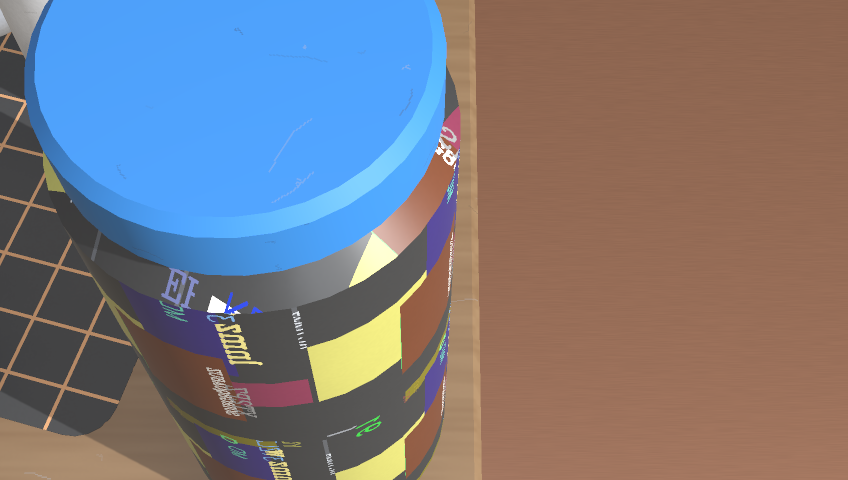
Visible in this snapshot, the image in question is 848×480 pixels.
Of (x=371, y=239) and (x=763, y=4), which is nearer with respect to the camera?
(x=371, y=239)

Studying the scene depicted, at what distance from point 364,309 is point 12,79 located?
0.215 m

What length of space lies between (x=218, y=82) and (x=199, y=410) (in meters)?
0.074

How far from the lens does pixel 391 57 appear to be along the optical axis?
0.159 meters

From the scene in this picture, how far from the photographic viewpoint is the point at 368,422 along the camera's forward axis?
0.217m

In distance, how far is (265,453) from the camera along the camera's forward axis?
0.220 metres

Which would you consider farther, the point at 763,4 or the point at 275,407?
the point at 763,4

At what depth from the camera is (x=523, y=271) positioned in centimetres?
115.9

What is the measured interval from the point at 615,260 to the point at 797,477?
0.894 ft

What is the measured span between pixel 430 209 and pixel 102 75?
5.0 centimetres

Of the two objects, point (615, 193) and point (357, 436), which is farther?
point (615, 193)

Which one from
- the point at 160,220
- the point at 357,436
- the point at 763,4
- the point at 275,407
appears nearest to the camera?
the point at 160,220

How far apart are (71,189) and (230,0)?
3.5 centimetres

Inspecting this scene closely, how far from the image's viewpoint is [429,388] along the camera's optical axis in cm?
23.5

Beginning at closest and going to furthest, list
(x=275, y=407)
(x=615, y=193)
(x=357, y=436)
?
(x=275, y=407) < (x=357, y=436) < (x=615, y=193)

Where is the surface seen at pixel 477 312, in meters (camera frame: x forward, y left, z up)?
(0.310, -0.015, -0.020)

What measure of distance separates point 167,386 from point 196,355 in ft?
0.100

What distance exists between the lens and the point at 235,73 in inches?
6.20

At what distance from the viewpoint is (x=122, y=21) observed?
0.162 m

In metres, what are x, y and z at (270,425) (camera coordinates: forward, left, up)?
(0.205, 0.028, -0.033)

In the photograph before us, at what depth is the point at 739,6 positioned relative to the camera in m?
1.322

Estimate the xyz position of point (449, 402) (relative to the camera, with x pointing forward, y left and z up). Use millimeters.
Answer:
(296, -7, -42)

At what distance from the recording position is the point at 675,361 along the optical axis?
1.113 meters
